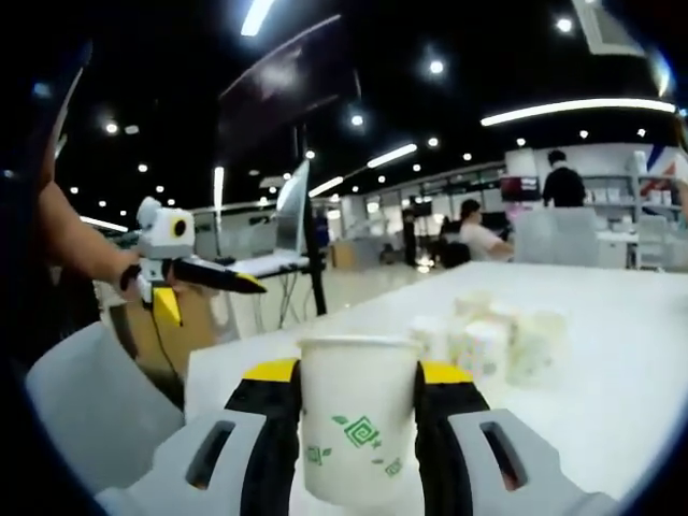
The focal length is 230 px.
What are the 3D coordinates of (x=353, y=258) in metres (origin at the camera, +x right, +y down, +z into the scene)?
(-0.028, -0.060, 5.380)

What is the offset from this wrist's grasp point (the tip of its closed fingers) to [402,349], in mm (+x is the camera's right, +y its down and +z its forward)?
(9, -18, -38)

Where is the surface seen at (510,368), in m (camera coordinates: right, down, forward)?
(0.193, 0.133, 0.211)

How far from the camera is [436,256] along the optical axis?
4.737 meters

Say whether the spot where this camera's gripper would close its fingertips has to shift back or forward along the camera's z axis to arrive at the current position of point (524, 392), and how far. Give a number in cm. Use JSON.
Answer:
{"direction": "forward", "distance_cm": 5.3}

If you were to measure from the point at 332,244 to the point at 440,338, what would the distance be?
5517mm

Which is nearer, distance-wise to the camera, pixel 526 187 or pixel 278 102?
pixel 278 102

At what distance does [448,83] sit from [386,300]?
310.9 cm

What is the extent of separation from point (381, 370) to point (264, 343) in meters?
0.414

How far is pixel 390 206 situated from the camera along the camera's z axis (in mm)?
5631

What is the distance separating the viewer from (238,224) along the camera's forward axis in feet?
18.445

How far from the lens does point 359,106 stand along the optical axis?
2.868m

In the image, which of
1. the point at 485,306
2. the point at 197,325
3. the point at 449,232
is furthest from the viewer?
the point at 449,232

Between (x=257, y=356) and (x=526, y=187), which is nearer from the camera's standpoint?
(x=257, y=356)

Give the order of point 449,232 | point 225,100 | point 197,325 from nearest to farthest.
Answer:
point 225,100
point 197,325
point 449,232

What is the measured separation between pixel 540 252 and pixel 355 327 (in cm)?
91.5

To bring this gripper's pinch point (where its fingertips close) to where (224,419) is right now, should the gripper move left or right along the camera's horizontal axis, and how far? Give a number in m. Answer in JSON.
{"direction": "left", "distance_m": 0.051}

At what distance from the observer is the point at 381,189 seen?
562.4 cm

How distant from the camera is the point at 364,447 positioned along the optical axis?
7.2cm

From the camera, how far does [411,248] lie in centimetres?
514.8

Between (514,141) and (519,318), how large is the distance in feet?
17.562

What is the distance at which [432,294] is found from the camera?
2.127ft

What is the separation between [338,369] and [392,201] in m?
5.837

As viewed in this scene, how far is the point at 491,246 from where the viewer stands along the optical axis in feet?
5.994

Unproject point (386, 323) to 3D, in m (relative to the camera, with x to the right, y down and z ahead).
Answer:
(0.070, 0.135, 0.480)

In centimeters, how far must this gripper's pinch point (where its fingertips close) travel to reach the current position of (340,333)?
34.2

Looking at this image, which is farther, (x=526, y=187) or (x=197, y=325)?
(x=526, y=187)
